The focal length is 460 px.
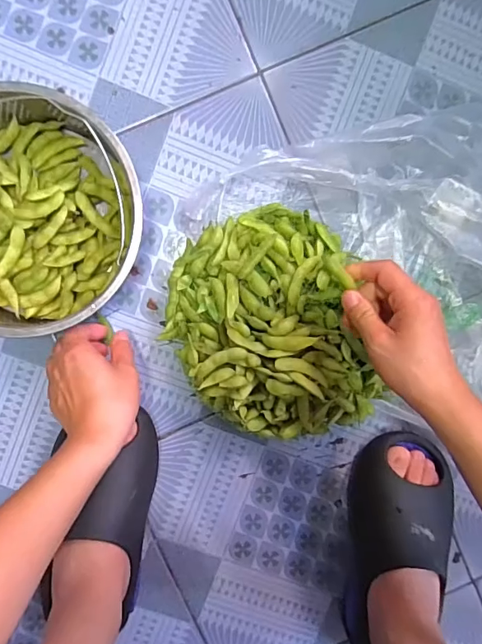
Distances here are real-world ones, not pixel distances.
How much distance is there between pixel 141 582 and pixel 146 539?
0.05 metres

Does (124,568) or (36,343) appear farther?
(36,343)

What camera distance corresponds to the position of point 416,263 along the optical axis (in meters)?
0.49

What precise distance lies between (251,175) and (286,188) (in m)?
0.04

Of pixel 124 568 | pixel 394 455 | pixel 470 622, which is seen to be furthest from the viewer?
pixel 470 622

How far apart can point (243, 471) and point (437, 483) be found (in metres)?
0.20

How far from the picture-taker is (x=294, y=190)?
482 mm

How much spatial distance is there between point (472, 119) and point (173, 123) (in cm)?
28.7

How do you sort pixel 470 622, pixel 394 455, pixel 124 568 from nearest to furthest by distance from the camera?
1. pixel 124 568
2. pixel 394 455
3. pixel 470 622

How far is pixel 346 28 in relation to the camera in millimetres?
475

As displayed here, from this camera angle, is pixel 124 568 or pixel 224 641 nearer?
pixel 124 568

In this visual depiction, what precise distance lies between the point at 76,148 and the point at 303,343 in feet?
0.98

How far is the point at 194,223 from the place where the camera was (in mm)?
469

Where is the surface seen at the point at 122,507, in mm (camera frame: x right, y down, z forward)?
(-111, 174, 431)

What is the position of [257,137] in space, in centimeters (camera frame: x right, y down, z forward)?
(1.7, -19.0, 47.6)

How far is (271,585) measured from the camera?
1.682 ft

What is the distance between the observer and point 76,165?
459 millimetres

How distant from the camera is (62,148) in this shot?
45.9 centimetres

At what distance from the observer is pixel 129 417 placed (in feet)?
1.26

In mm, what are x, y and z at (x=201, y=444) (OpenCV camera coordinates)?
(-43, 132, 497)

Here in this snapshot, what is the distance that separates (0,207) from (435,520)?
52.7 cm

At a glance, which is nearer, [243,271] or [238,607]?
[243,271]

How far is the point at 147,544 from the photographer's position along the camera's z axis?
19.70 inches
